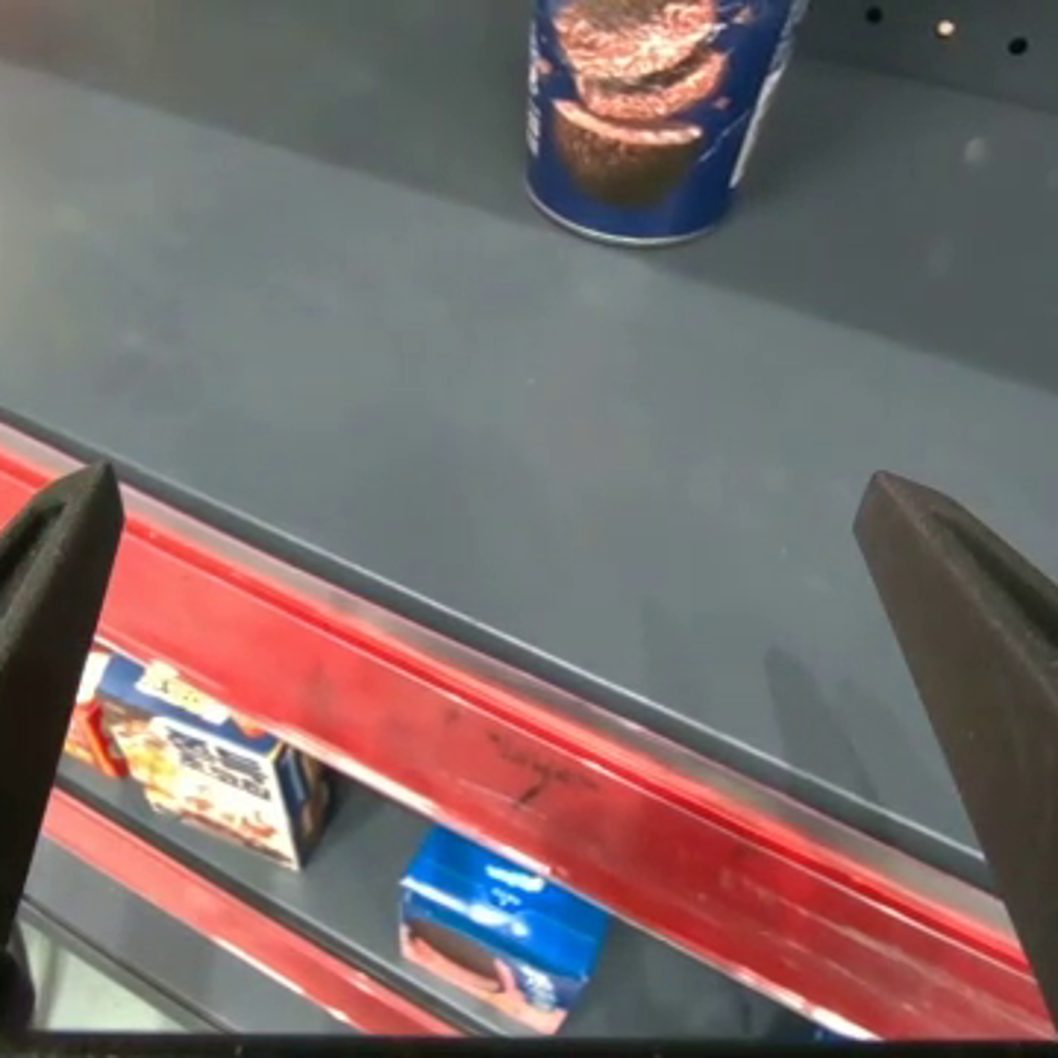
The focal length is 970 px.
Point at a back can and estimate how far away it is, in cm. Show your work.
Location: (656, 72)
Endpoints: (527, 123), (759, 123)
Span in the image = 759 - 527 = 232 px
Real span ≈ 6.2 cm
Depth = focal length × real span / span in the image = 970 × 6.2 / 232 = 25.9 cm
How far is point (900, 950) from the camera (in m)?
0.17
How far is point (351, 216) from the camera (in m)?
0.28
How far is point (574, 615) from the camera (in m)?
0.20
